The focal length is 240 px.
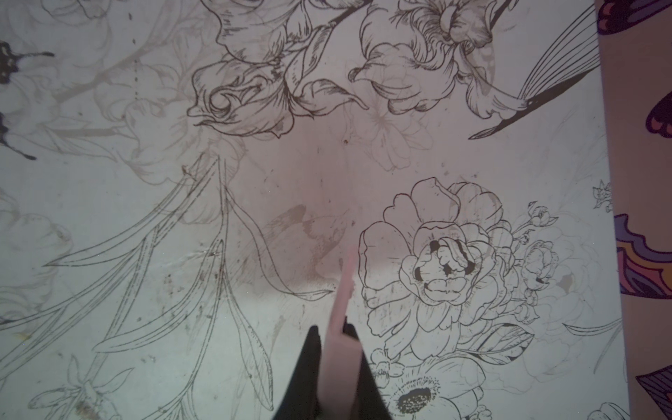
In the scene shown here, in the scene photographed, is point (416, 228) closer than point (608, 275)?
Yes

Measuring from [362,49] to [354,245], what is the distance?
103 mm

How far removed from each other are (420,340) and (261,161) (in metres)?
0.140

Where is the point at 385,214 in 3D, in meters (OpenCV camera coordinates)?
(0.033, 0.005, 0.140)

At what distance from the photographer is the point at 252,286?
0.130 meters

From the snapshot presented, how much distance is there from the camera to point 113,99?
0.114 metres

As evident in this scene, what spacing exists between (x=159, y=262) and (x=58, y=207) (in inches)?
2.00

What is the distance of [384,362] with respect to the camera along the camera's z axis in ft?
0.479

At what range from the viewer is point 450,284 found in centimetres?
15.0

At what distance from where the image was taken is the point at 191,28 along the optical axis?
11.8 centimetres

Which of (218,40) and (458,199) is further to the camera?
(458,199)

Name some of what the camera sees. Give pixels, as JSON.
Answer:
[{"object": "thin pale strip", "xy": [341, 308]}]

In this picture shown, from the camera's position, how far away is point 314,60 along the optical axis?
128mm

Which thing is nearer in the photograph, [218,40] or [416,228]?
[218,40]

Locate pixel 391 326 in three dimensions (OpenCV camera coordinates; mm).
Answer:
(38, 70, 145)

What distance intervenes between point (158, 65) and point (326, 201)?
10.4 centimetres

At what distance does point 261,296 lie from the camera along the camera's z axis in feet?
0.430

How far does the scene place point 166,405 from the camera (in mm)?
126
